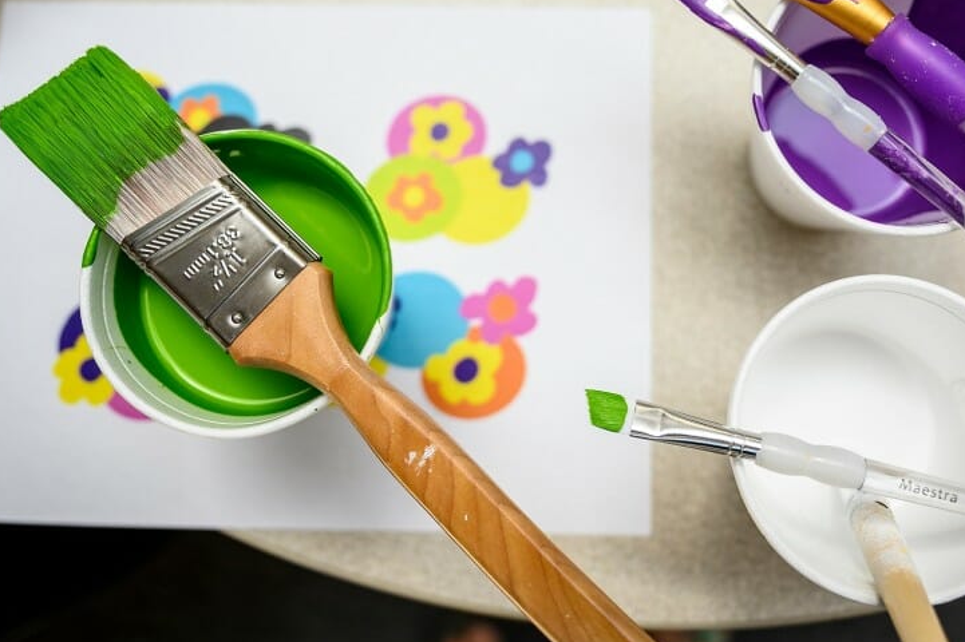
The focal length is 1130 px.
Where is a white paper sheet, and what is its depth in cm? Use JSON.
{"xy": [344, 123], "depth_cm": 40.2}
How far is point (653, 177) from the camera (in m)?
0.396
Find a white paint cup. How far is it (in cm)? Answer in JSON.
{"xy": [897, 417], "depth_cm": 36.2}
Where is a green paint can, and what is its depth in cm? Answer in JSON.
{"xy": [186, 349], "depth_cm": 34.6}
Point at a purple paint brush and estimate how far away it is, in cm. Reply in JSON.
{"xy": [918, 66], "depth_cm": 31.4}
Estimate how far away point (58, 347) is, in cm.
38.6
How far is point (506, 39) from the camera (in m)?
0.406
